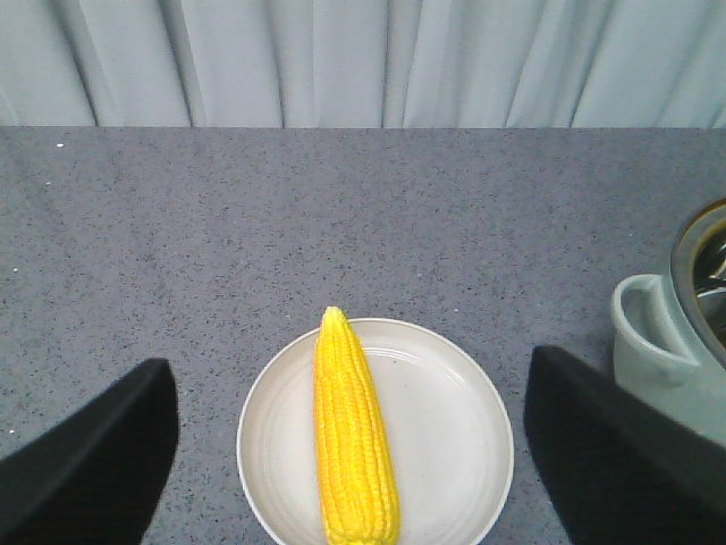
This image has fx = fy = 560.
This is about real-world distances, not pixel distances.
Straight-line distance, the spot at (609, 341) to the spot at (149, 432): 46.3 centimetres.
In this image, the depth of the spot at (639, 435) is roughly 8.2 centimetres.
The spot at (149, 432) appears at a camera distance of 10.3 centimetres.
